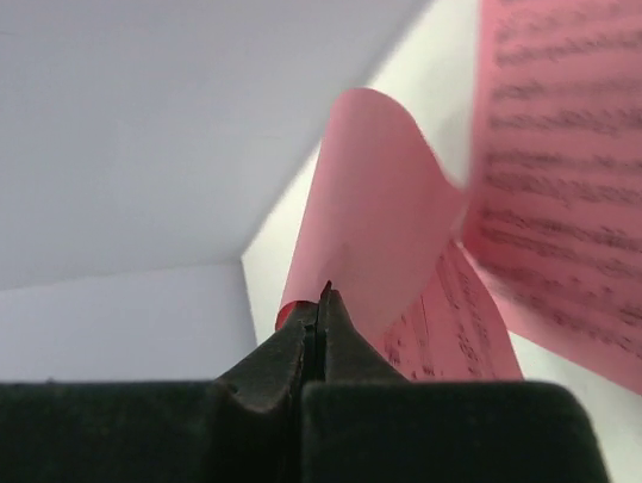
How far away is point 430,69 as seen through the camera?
39.6 centimetres

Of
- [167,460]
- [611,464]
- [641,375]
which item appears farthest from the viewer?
[611,464]

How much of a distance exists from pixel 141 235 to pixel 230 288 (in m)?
0.28

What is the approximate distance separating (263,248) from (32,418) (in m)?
0.84

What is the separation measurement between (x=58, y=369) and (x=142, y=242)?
0.28 metres

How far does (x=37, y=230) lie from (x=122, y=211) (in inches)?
4.77

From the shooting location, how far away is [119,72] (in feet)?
1.36

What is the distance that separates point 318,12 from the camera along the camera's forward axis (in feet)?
1.29

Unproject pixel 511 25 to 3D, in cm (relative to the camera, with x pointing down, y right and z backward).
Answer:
(-15.0, 13.2, -31.4)

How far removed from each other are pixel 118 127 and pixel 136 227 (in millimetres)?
300

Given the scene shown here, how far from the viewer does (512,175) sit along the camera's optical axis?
1.070 ft

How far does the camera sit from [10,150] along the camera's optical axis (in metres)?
0.49

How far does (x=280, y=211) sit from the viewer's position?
2.517 ft

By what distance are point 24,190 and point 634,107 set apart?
62.3 centimetres

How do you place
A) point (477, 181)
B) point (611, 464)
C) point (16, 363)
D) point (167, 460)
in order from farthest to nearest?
point (16, 363), point (477, 181), point (611, 464), point (167, 460)

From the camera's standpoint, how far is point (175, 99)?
47.1cm

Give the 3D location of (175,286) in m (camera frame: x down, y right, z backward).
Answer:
(0.095, -0.305, -0.998)

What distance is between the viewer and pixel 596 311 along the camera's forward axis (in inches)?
10.90

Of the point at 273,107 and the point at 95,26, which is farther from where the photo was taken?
the point at 273,107

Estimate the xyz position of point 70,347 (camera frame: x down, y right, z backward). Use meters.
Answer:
(0.198, -0.466, -0.891)

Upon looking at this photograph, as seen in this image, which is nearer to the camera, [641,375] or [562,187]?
[641,375]

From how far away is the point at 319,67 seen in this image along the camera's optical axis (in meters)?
0.47

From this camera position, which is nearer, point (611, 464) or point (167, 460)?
point (167, 460)
